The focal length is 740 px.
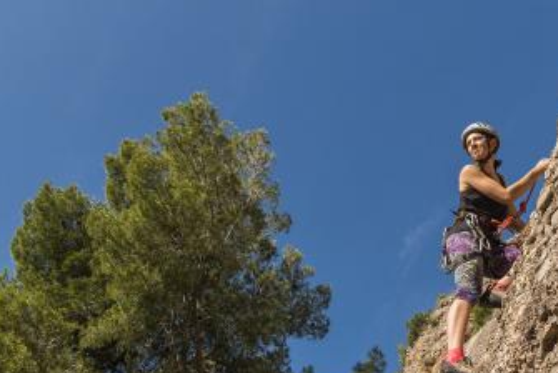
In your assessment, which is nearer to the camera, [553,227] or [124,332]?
[553,227]

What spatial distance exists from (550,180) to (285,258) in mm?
9275

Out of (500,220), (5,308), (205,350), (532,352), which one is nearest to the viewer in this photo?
(532,352)

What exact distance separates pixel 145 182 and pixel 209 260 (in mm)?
1626

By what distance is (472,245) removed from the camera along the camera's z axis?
14.5ft

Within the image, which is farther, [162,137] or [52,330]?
[162,137]

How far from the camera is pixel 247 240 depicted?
12287mm

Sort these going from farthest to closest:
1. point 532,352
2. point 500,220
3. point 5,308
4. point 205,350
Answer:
point 205,350
point 5,308
point 500,220
point 532,352

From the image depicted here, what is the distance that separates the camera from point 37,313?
10.4 m

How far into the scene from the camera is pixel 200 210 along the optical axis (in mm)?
11554

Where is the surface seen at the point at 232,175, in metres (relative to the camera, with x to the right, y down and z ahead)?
(-0.80, -0.18, 12.52)

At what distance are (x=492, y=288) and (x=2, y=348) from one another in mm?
6729

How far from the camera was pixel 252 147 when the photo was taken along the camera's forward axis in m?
13.1

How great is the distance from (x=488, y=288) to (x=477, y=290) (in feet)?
0.87

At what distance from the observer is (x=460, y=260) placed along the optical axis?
436cm

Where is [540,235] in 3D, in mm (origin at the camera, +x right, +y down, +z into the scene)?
(1330, 253, 3853)

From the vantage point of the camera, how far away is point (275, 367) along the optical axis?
40.5ft

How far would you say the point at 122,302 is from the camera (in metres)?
11.1

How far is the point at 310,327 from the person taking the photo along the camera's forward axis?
13.2 meters

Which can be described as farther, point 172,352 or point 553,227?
point 172,352

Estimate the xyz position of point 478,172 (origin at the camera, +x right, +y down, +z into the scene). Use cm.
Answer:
(119, -8, 450)

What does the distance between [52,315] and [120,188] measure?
344 centimetres

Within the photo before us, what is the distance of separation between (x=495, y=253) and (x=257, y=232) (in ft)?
27.3
